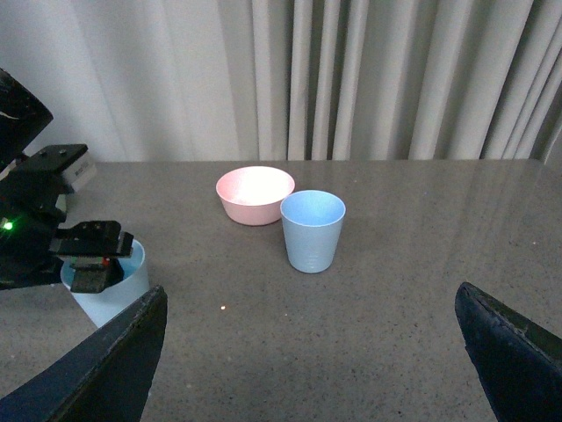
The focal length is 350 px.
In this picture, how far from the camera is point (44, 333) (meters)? 0.363 m
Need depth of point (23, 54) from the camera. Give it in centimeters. 60.4 cm
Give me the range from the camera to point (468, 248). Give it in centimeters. 47.4 cm
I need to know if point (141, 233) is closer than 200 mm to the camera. No
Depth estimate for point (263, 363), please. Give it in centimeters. 33.4 cm
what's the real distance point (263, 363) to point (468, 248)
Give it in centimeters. 32.0 cm
